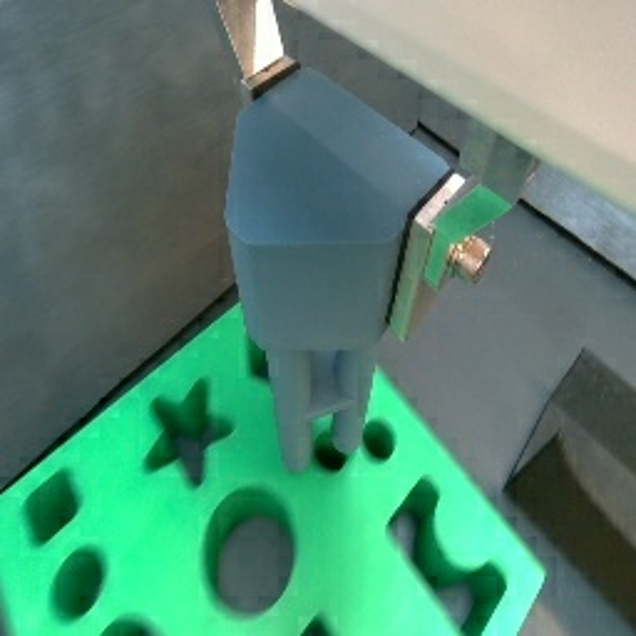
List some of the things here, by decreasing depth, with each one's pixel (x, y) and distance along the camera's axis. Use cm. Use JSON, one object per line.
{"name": "dark gray block", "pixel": [575, 475], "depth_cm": 23.0}
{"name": "green shape sorter board", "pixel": [120, 527], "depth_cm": 21.7}

